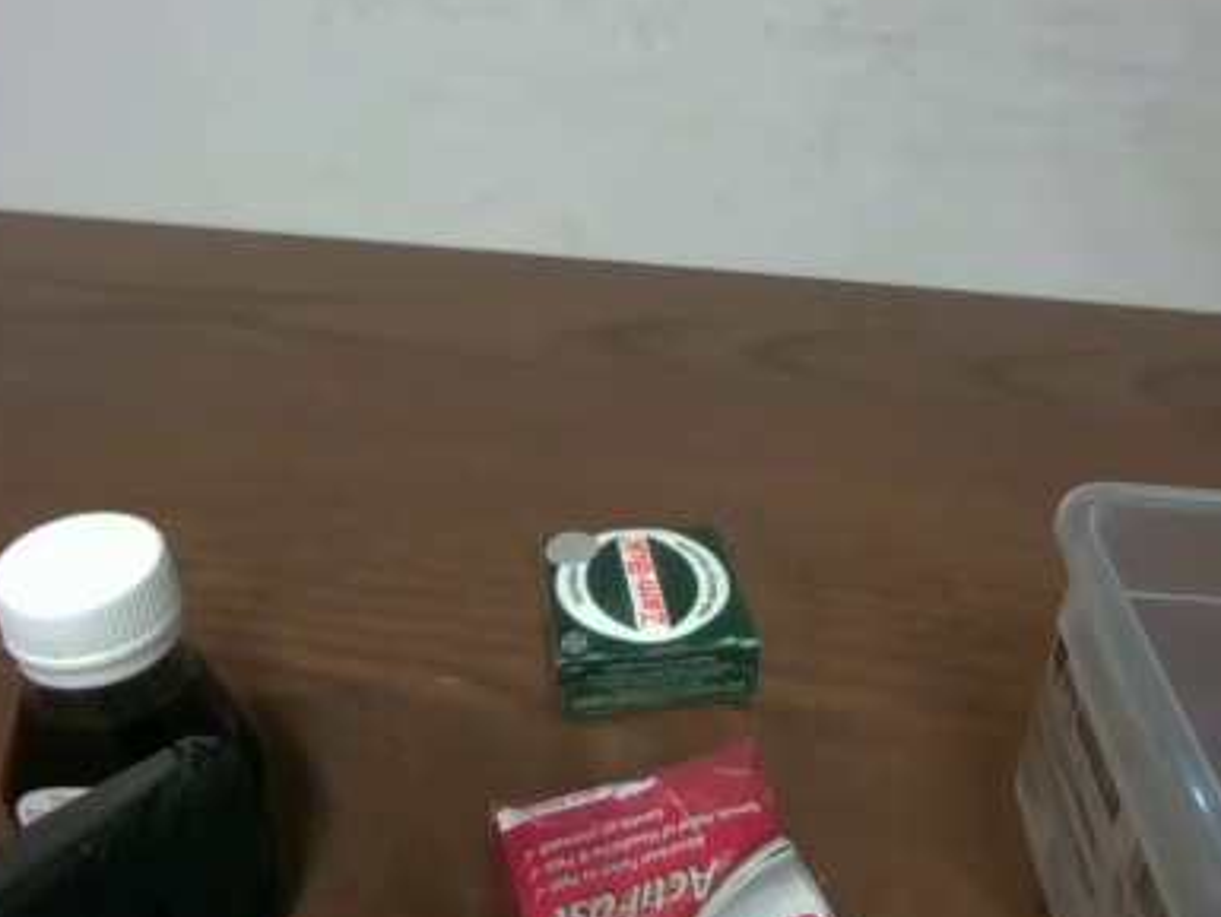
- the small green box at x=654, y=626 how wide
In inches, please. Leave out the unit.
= 2.5
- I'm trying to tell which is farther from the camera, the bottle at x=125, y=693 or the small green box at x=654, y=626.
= small green box
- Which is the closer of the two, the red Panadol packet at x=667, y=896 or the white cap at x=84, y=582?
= white cap
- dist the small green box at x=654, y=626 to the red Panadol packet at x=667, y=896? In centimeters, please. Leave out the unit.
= 9.9
